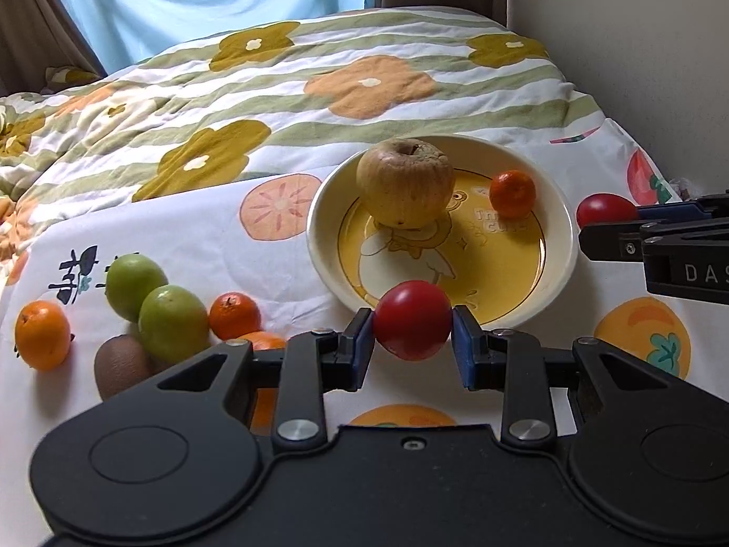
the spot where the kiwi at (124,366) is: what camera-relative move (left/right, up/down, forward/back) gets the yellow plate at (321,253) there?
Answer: Left: 13.0 centimetres, down: 7.5 centimetres and back: 6.7 centimetres.
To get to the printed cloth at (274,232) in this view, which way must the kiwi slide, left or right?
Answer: Right.
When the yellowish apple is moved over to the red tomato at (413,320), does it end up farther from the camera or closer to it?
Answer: Closer.
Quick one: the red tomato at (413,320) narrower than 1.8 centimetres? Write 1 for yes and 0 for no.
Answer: 0
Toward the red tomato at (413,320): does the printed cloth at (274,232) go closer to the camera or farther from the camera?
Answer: Closer.
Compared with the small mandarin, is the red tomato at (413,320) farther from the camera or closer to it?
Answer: Closer.
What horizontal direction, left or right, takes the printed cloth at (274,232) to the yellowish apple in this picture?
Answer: Right.
